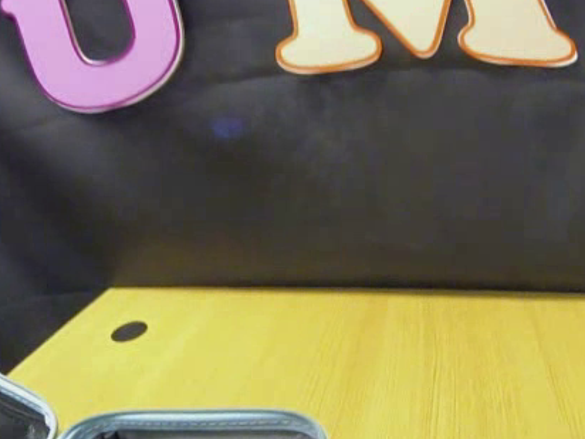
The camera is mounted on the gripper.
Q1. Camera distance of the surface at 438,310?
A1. Roughly 56.6cm.

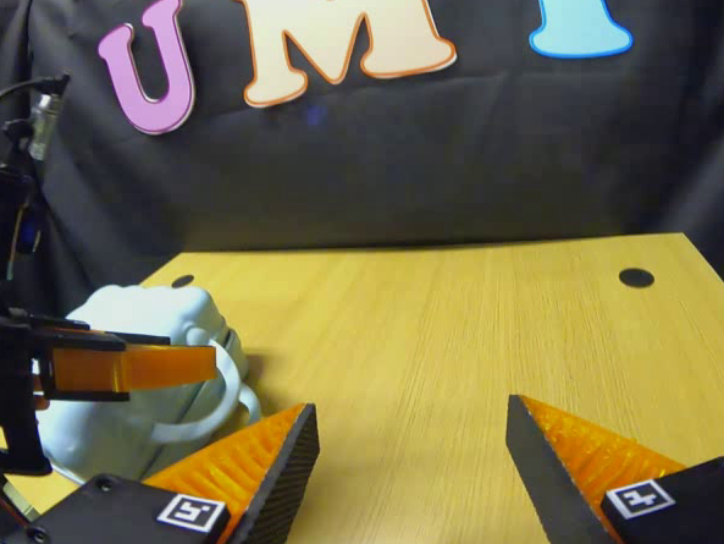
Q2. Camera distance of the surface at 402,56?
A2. Roughly 55.9cm.

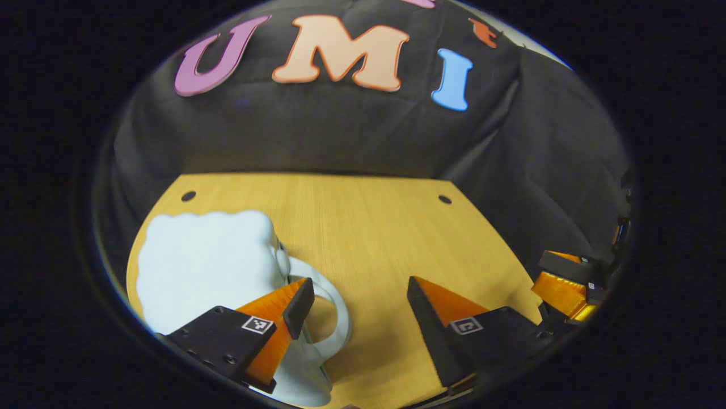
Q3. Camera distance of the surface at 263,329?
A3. Roughly 5.8cm.

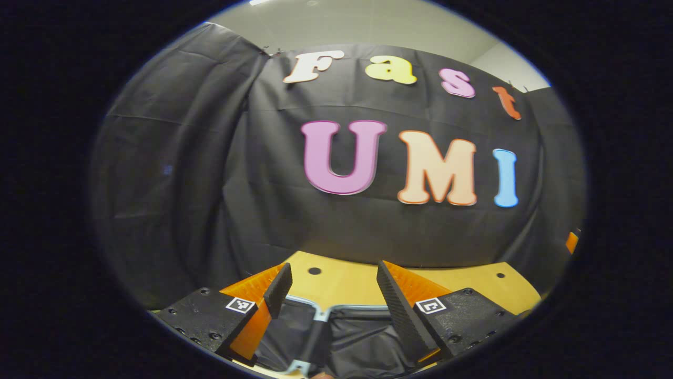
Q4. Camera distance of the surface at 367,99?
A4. Roughly 54.5cm.

